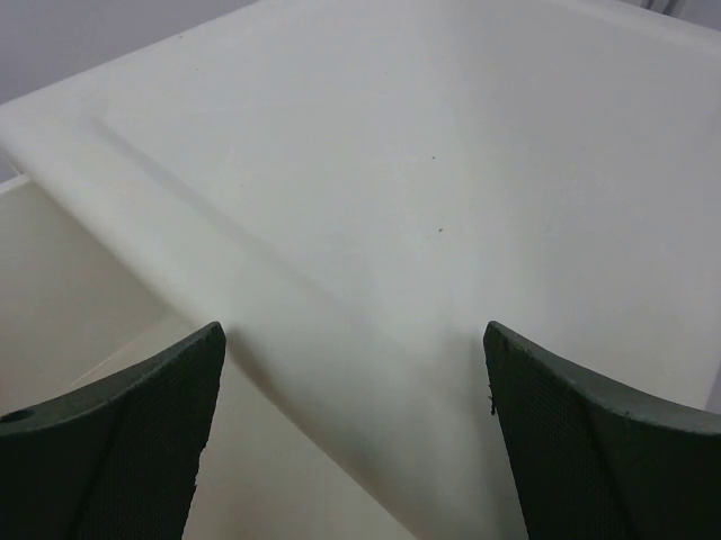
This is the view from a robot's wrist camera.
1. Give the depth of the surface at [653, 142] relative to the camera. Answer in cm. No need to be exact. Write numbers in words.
twenty-two centimetres
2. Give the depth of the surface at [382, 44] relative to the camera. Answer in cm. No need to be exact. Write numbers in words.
twenty-seven centimetres
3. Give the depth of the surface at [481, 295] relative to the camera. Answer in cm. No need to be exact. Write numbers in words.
sixteen centimetres
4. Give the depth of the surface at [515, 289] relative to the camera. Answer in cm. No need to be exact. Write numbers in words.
sixteen centimetres
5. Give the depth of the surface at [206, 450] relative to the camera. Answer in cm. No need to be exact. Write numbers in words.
thirty-one centimetres
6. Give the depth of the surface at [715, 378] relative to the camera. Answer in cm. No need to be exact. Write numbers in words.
fifteen centimetres
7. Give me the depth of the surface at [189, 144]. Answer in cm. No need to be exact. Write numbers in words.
twenty-one centimetres
